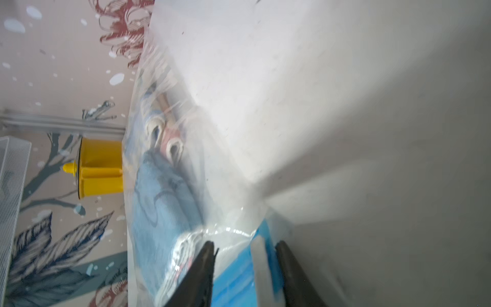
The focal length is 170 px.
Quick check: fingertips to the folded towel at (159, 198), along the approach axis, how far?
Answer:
7.2 centimetres
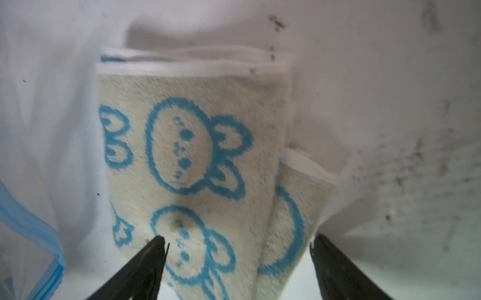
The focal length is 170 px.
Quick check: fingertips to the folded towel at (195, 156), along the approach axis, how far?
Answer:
2.0 centimetres
